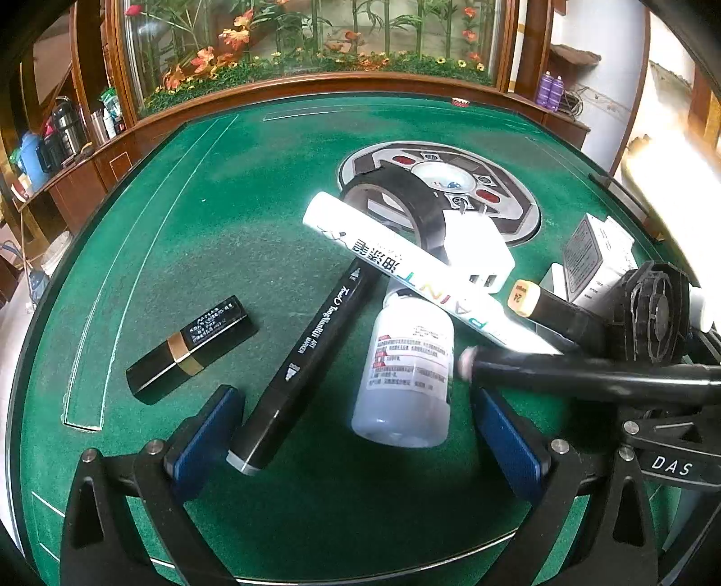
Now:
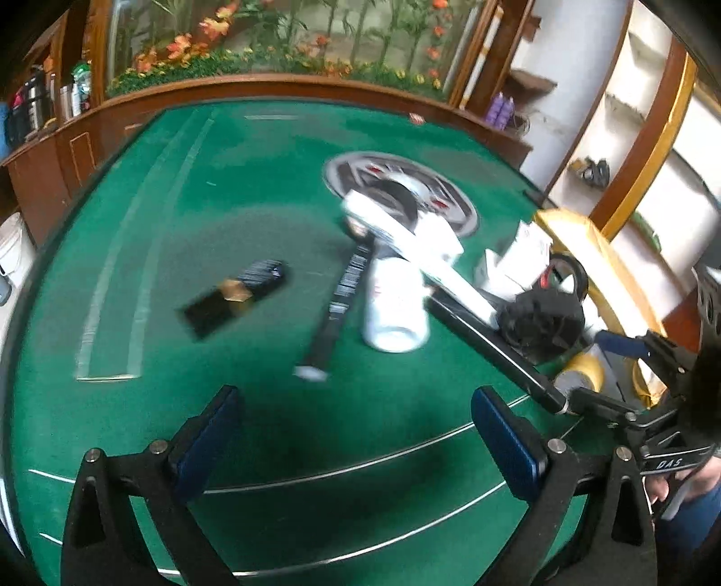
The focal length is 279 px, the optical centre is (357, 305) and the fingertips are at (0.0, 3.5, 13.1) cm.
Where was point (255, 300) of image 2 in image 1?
[207, 355]
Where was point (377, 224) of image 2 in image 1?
[368, 244]
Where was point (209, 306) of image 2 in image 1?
[150, 366]
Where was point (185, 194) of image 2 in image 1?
[177, 217]
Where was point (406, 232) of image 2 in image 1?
[418, 251]
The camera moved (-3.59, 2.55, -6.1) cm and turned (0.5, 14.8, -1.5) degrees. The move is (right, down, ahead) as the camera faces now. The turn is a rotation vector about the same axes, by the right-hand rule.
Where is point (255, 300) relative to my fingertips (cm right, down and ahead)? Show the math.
Match in image 1: (207, 355)
Lens distortion: large, but it has little effect on this depth
Corrected for the turn = (207, 355) rotated by (-0.5, -14.8, 1.5) degrees = (94, 362)
Parallax in x = 94 − 255 = -161 px
Pixels from centre = 94 − 357 = -263 px
Depth = (focal length × move right − pixels from centre × move ahead) / parallax = (279 × (-3.59) − (-263) × (-6.1)) / (-161) = (-1001.61 − 1604.3) / (-161) = -2605.91 / (-161) = 16.2 cm
Right of the camera ≈ -6.2 cm
Down from the camera ≈ -0.3 cm
Offset = (right, down, depth) − fingertips = (-6.2, -0.3, 16.2) − (0.0, 3.5, 13.1) = (-6.2, -3.8, 3.1) cm
Would the fingertips close on that exact spot? no
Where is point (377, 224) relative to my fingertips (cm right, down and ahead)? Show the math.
Match in image 1: (368, 244)
Lens distortion: small
Corrected for the turn = (368, 244) rotated by (-0.5, -14.8, 1.5) degrees = (297, 245)
Parallax in x = 297 − 377 = -80 px
Pixels from centre = 297 − 357 = -60 px
Depth = (focal length × move right − pixels from centre × move ahead) / parallax = (279 × (-3.59) − (-60) × (-6.1)) / (-80) = (-1001.61 − 366) / (-80) = -1367.61 / (-80) = 17.1 cm
Right of the camera = (x − centre x) × depth / focal length = (377 − 357) × 17.1 / 279 = 1.2 cm
Down from the camera = (y − centre y) × depth / focal length = (224 − 305) × 17.1 / 279 = -5.0 cm
Offset = (right, down, depth) − fingertips = (1.2, -5.0, 17.1) − (0.0, 3.5, 13.1) = (1.2, -8.5, 4.0) cm
Would the fingertips close on that exact spot? no
